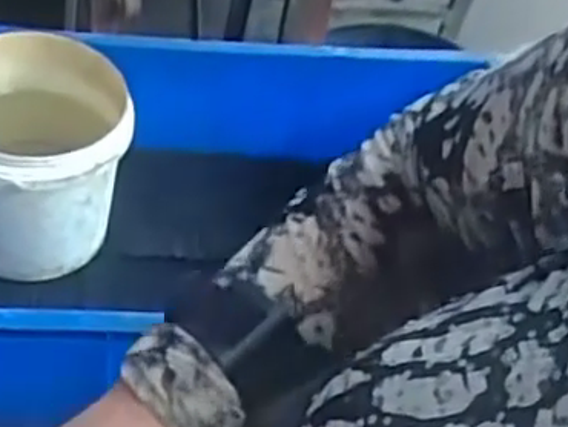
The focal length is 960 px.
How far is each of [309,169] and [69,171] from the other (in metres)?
0.345

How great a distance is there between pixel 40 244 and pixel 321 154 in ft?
1.038

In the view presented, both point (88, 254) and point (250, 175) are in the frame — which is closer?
point (88, 254)

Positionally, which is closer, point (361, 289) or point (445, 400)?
point (445, 400)

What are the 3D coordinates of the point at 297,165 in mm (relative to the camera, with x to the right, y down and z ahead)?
(13, -50, 989)

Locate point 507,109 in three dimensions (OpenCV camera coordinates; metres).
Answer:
(0.080, -0.037, 0.351)

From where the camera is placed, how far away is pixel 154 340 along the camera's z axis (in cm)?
38.4

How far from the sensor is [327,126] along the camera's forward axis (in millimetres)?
943

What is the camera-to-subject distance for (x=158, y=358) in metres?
0.377

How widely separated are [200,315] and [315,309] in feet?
0.155

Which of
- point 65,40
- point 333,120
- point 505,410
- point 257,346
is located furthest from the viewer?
point 333,120

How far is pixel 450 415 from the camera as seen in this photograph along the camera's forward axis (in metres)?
0.253

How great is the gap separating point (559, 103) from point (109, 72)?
0.587 metres

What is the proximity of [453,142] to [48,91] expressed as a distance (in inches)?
21.23

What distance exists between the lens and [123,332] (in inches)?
24.83

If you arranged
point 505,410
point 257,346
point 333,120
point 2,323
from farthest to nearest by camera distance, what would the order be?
point 333,120 → point 2,323 → point 257,346 → point 505,410

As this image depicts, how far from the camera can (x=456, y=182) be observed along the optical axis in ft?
1.250

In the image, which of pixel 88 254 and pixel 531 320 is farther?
pixel 88 254

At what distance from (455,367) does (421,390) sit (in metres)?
0.011

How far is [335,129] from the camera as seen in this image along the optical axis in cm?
94.7

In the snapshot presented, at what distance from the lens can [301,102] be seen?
3.001 ft

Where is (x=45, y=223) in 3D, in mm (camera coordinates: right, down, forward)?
(-194, 8, 768)

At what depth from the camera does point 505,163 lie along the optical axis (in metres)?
0.345
